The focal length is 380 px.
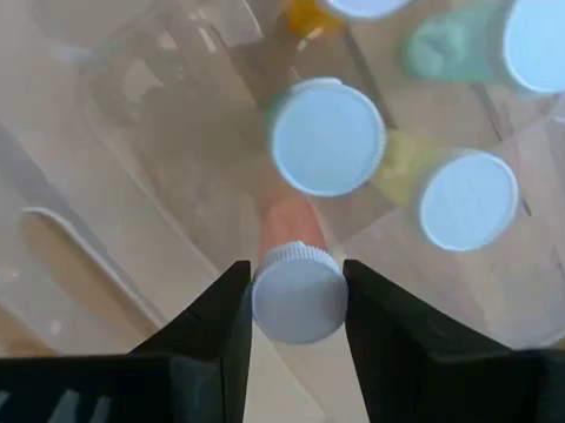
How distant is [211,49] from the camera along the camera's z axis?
0.460 feet

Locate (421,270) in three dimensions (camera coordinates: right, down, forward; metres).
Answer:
(0.067, 0.028, 0.185)

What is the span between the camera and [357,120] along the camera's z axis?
0.281 ft

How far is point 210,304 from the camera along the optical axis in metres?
0.076

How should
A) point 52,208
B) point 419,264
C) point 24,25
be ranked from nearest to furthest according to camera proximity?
point 24,25, point 52,208, point 419,264

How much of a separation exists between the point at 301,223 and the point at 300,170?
0.068 metres

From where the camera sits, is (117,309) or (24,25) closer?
(24,25)

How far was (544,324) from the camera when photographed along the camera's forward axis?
20.5cm

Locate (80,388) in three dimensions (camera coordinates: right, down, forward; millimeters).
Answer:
(-19, 17, 34)

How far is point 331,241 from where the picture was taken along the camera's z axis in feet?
0.569

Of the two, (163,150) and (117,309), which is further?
(117,309)

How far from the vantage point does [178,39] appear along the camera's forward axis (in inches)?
5.41

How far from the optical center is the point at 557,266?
19.3cm

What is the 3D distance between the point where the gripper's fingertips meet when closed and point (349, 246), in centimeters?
7.0

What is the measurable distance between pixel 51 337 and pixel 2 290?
0.101 feet

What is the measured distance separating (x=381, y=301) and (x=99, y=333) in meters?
0.149

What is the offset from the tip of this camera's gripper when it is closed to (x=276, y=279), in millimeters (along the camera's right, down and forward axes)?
(-7, -1, -14)

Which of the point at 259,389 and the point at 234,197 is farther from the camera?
the point at 259,389

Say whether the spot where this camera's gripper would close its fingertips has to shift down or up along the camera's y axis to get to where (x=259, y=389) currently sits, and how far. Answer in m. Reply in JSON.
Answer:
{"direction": "down", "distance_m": 0.076}

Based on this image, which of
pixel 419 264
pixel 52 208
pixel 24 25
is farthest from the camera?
pixel 419 264

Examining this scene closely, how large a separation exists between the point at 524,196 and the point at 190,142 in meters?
0.151

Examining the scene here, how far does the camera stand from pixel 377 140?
3.46 inches

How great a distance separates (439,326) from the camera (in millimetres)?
68

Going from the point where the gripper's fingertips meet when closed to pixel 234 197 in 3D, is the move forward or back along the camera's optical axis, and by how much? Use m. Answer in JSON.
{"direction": "forward", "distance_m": 0.052}

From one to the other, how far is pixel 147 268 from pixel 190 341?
0.115 m

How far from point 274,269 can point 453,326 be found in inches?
1.66

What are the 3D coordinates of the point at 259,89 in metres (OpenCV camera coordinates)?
(-0.009, -0.047, 0.147)
